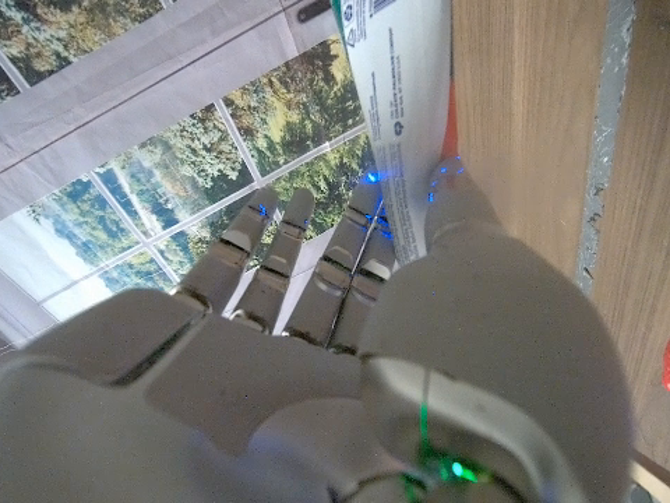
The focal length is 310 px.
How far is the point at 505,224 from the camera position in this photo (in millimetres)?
421

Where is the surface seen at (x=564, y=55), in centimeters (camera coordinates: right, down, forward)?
(17.8, -14.1, 25.8)

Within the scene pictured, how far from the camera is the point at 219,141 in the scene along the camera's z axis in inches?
17.04

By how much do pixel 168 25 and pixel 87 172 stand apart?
0.206m

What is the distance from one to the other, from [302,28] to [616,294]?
0.428m

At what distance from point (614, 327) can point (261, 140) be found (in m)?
0.449

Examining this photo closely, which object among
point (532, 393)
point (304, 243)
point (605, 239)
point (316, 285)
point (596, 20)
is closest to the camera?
point (532, 393)

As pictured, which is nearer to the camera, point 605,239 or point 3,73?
point 605,239

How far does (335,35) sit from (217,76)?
0.159 m

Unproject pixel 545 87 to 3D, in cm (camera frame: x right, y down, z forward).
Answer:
(18.2, -13.1, 28.7)

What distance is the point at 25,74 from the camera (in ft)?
1.170

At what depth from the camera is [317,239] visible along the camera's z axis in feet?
1.743

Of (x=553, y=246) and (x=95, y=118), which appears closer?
(x=553, y=246)

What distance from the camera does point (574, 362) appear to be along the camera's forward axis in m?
0.050

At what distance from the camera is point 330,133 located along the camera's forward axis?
1.516 ft

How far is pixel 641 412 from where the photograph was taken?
318mm

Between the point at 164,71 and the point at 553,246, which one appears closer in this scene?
the point at 553,246

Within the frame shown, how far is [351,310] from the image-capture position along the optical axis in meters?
0.124

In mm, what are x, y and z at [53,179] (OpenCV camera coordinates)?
(-378, -89, 405)

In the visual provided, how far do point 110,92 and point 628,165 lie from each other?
52.7 centimetres

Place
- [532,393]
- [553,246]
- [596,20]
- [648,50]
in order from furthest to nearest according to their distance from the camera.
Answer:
[553,246]
[596,20]
[648,50]
[532,393]

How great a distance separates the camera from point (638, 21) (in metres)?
0.205

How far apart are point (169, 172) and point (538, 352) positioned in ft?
1.580
